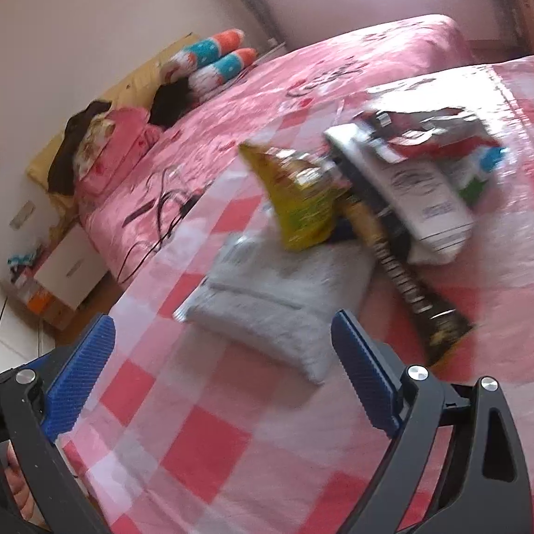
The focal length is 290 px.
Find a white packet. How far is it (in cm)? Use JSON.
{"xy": [424, 198], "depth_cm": 14.0}
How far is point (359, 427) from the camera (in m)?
0.111
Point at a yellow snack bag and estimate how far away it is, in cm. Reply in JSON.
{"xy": [297, 198], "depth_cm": 20.9}
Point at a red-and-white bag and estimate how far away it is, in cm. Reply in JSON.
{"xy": [428, 132], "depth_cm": 14.6}
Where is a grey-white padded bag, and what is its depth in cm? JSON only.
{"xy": [270, 301], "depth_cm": 18.4}
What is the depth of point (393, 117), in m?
0.166
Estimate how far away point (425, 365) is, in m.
0.111
